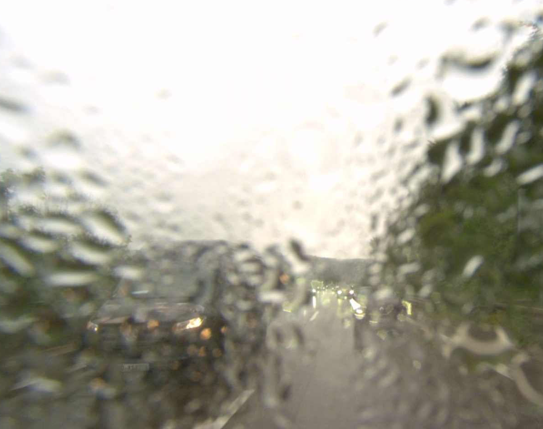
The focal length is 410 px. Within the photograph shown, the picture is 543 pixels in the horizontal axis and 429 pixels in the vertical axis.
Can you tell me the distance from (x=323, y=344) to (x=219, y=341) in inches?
168

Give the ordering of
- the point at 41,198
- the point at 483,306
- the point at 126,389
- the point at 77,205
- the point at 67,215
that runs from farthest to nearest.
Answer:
the point at 67,215 > the point at 77,205 > the point at 41,198 > the point at 483,306 > the point at 126,389

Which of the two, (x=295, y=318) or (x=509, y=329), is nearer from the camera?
(x=509, y=329)

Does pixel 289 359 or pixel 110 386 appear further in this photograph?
pixel 289 359

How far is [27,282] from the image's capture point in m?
25.5

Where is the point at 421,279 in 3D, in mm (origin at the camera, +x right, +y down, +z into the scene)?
(12282, 5232, 31750)

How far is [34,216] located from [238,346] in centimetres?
2293

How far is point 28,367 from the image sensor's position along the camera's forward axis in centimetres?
917

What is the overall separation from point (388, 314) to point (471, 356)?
6373 mm

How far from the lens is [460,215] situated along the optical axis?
27.1 metres

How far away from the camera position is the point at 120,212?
35.9 meters

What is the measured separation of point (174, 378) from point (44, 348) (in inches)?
214

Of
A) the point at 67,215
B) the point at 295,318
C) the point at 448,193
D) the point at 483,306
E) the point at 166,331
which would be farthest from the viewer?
the point at 448,193

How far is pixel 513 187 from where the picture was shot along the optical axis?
22.3 meters

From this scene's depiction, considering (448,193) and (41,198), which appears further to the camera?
(448,193)

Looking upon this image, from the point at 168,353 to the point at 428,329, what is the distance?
9569mm

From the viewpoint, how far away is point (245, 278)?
9794mm

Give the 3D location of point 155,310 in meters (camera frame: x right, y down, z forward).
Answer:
(-1.80, 1.59, 7.01)

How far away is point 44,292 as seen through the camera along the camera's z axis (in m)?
27.0

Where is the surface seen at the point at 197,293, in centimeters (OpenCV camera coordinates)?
(-141, 162, 862)

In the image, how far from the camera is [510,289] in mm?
14440

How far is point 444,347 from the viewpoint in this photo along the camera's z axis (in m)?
9.19

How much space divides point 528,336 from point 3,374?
34.2ft
